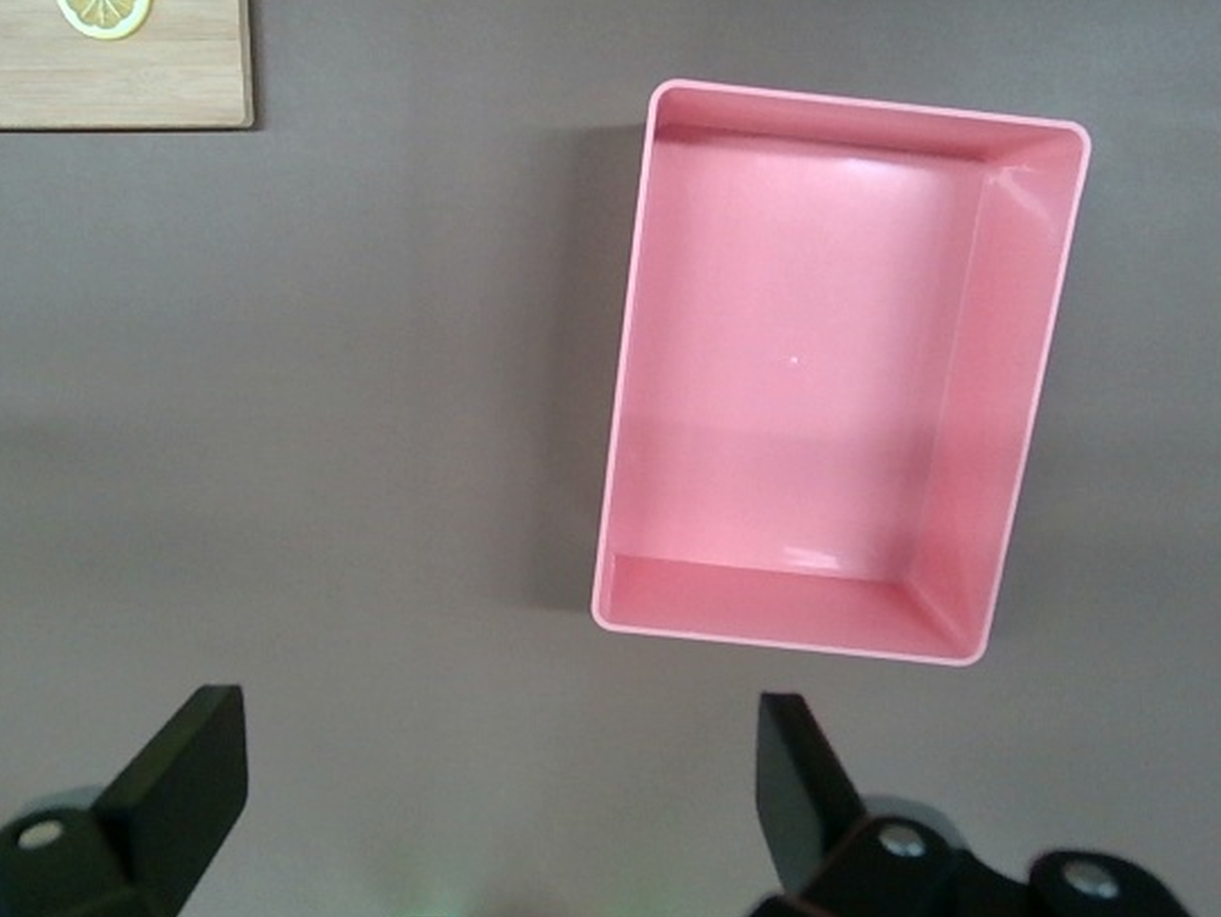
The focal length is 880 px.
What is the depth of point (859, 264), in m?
0.582
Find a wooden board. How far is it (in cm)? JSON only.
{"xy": [28, 70], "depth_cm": 56.1}
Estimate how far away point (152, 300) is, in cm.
60.1
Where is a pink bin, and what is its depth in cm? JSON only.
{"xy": [848, 262], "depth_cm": 58.2}
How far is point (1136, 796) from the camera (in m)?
0.651
